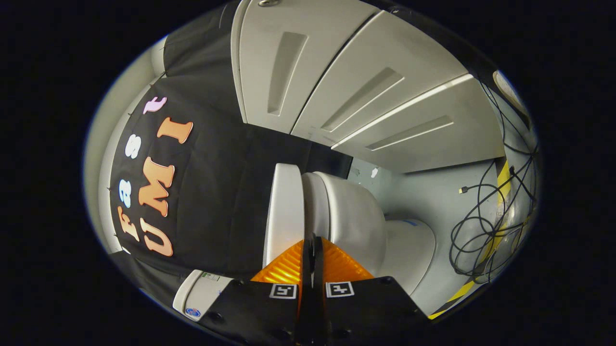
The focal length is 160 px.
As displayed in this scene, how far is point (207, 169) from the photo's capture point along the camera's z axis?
803mm

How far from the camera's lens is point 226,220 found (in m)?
0.880

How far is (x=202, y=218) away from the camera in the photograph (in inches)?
32.26

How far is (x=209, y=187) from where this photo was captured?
82.0 centimetres

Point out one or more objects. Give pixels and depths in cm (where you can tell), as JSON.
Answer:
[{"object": "black cloth booth wall", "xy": [216, 192], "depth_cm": 83.9}, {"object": "pale grey floor", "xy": [423, 197], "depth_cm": 36.3}, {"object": "small blue emblem", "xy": [193, 313]}]

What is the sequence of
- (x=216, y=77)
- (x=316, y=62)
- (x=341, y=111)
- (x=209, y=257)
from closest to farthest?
1. (x=316, y=62)
2. (x=341, y=111)
3. (x=216, y=77)
4. (x=209, y=257)

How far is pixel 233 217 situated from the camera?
893mm

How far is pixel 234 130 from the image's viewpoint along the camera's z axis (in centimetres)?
83.1

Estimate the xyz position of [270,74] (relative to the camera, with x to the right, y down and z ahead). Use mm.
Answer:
(-55, -154, 153)

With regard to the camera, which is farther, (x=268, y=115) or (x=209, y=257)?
(x=209, y=257)

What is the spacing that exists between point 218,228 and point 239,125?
0.773 meters

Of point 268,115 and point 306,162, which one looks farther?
point 306,162

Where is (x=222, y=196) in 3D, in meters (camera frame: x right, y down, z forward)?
(-0.560, 0.122, 0.854)

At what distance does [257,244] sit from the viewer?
97.5cm

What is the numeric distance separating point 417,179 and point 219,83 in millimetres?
1251

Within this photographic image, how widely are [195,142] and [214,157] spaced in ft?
0.625

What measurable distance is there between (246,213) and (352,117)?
924 millimetres

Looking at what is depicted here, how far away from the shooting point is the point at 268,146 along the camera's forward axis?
35.92 inches
